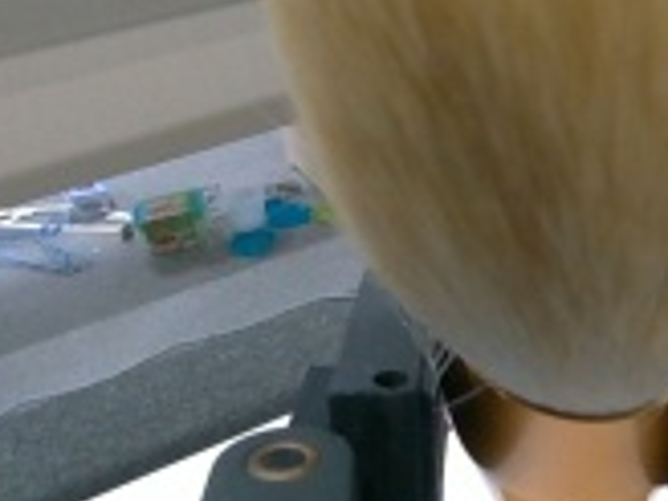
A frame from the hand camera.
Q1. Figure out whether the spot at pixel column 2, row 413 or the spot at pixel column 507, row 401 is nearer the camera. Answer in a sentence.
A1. That would be the spot at pixel column 507, row 401.

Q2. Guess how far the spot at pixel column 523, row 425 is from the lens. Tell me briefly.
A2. Approximately 78 mm.

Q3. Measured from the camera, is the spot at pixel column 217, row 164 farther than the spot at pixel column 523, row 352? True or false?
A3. true

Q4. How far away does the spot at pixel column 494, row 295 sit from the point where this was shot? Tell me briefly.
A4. Depth: 64 mm.

